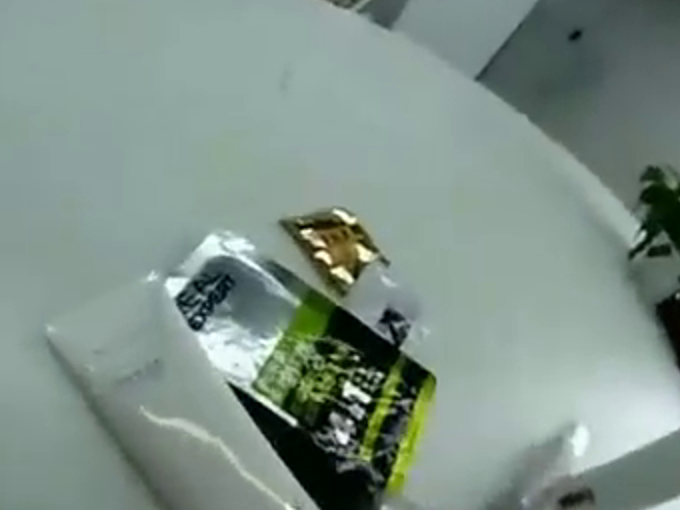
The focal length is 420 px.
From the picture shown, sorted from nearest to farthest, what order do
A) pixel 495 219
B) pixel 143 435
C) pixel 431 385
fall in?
pixel 143 435 < pixel 431 385 < pixel 495 219

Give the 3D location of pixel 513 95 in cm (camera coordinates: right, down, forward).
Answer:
(142.9, -135.3, 311.2)

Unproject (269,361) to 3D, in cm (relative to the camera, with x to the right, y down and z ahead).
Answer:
(-3.4, 5.1, 20.0)

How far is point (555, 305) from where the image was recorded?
1.404 feet

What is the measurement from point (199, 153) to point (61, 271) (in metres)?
0.139

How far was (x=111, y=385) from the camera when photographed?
15.0 centimetres

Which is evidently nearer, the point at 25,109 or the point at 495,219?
the point at 25,109

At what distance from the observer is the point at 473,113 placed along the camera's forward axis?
2.524ft

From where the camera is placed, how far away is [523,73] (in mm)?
3023

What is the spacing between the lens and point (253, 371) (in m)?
0.192

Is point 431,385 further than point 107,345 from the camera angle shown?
Yes

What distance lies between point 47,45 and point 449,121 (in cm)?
54.8

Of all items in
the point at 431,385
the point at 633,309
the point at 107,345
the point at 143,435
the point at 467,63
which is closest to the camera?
the point at 143,435

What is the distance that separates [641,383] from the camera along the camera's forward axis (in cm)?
47.8

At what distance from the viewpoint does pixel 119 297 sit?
0.605ft

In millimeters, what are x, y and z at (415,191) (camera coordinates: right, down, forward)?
(73, -63, 404)

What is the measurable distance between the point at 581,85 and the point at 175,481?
3344mm

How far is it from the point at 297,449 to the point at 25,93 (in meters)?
0.321

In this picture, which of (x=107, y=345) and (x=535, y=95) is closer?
(x=107, y=345)

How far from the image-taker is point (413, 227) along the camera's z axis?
1.176ft

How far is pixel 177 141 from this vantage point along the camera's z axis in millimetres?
283

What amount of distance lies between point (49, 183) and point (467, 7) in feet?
9.431

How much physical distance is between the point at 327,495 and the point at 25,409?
141 millimetres
